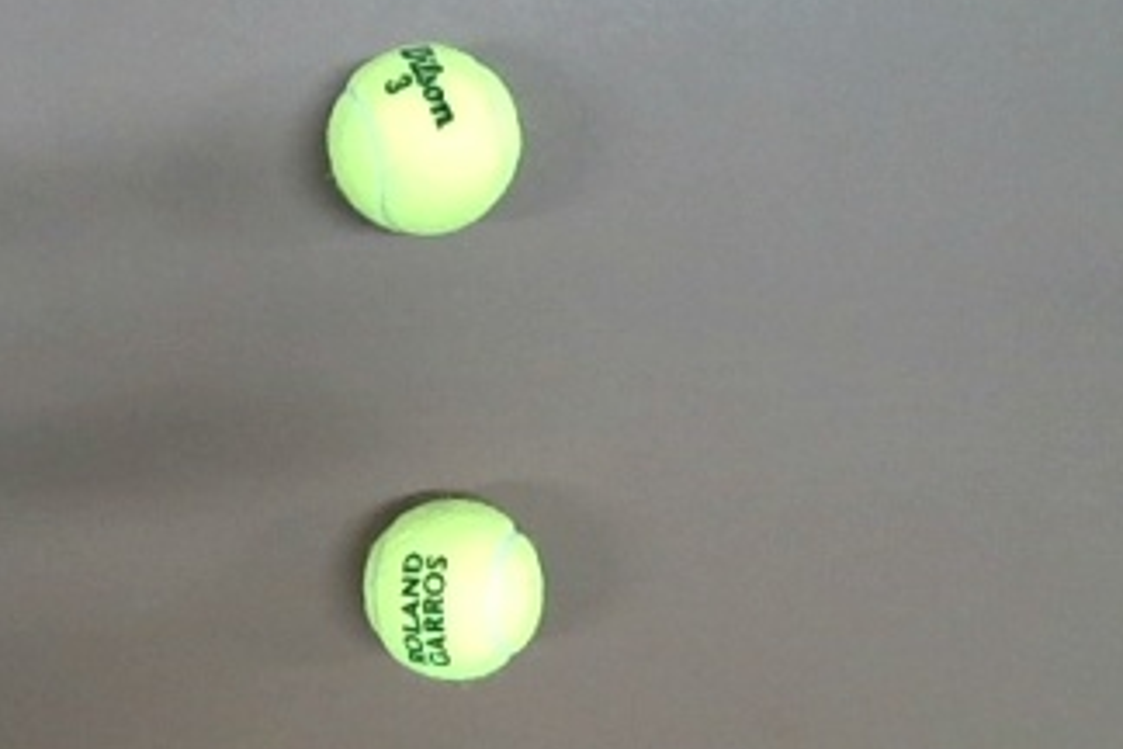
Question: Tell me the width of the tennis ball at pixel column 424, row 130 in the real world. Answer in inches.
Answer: 2.6 inches

